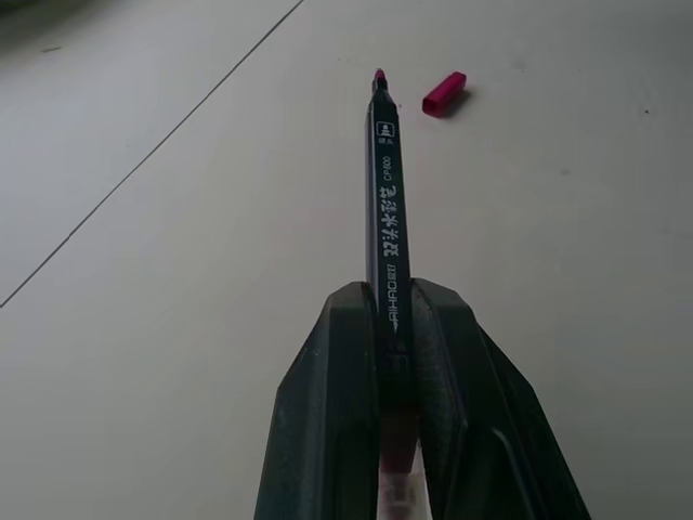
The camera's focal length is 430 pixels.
In this picture, how far from the camera is the spot at <373, 106>?
[1] 11.4 centimetres
[2] 24.8 centimetres
[3] 5.2 centimetres
[4] 53.9 centimetres
-> 1
Tell me the distance from the viewpoint to the marker seen at <387, 207>.
[1] 9.9 centimetres
[2] 4.7 centimetres
-> 1
quick q: the spot at <395, 302> farther from cam than the spot at <518, 61>?
[1] Yes
[2] No
-> 2
If you measured straight from the marker seen at <387, 207> to the spot at <458, 376> with a ruler, what would you get?
[1] 4.7 centimetres
[2] 8.1 centimetres
-> 1
Say the depth of the spot at <458, 376>.
[1] 3.3 centimetres
[2] 6.3 centimetres
[3] 1.7 centimetres
-> 2
Depth check: is the spot at <403, 239> in front of the spot at <428, 323> from the camera's point of view?
[1] No
[2] Yes
-> 1
Camera-to-spot at <107, 216> range?
[1] 21.0 centimetres
[2] 13.3 centimetres
-> 1
